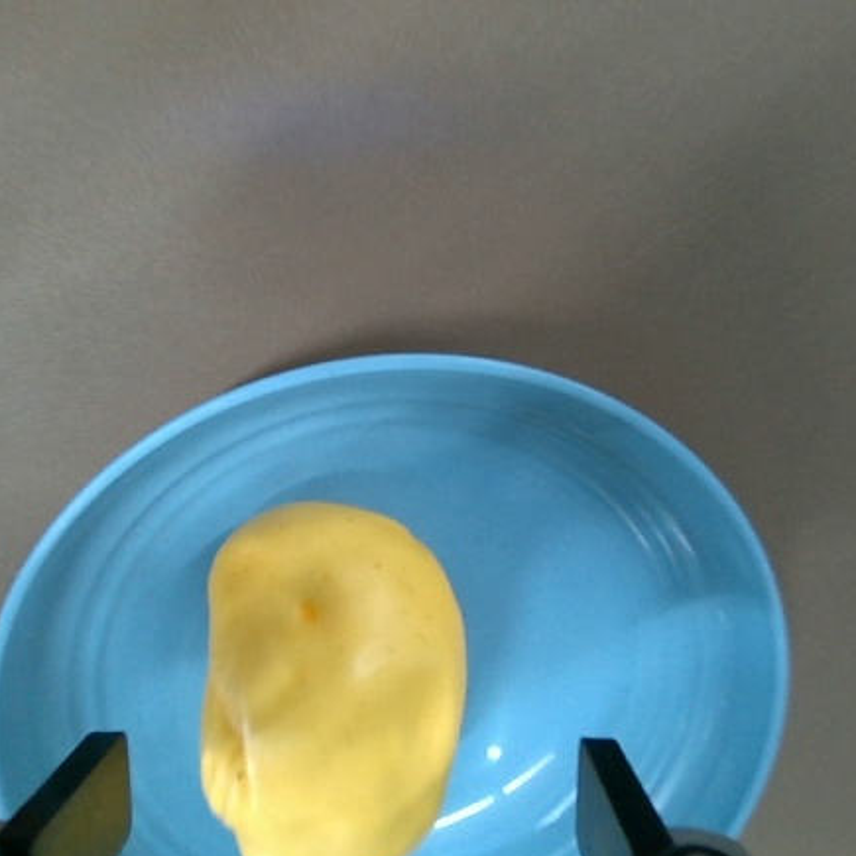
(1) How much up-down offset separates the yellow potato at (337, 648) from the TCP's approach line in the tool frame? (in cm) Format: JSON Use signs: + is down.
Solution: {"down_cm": -2.3}
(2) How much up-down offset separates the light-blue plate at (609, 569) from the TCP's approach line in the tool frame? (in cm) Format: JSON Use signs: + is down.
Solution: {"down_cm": -2.9}
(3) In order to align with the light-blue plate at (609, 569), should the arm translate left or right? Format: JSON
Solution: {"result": "right"}
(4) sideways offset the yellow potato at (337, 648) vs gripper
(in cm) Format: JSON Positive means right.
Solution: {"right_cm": -0.5}
